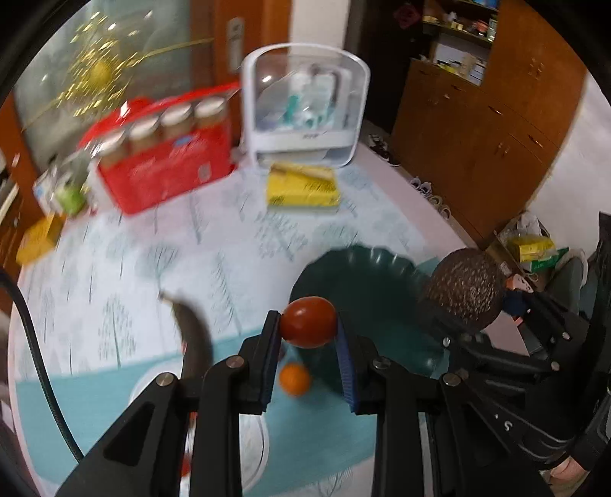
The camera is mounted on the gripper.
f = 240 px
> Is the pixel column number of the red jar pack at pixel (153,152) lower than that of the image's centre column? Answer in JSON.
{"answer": "yes"}
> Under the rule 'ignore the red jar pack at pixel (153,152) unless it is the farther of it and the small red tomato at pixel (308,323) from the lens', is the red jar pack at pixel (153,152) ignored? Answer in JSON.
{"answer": "no"}
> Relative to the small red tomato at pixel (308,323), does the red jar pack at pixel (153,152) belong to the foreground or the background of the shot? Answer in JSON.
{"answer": "the background"}
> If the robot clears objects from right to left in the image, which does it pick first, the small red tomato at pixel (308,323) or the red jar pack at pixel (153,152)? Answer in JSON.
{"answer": "the small red tomato"}
